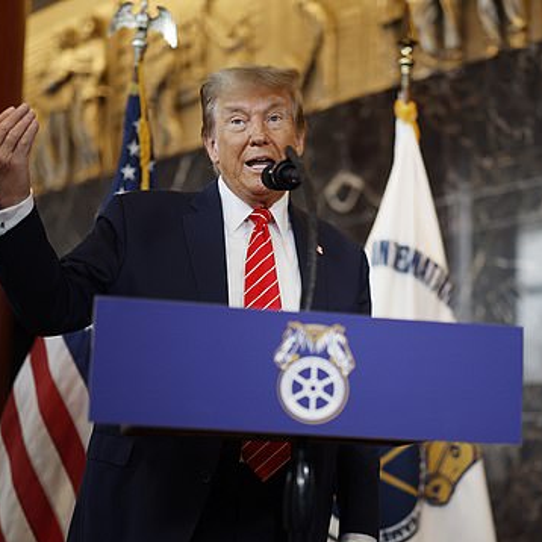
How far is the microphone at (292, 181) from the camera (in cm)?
224.0
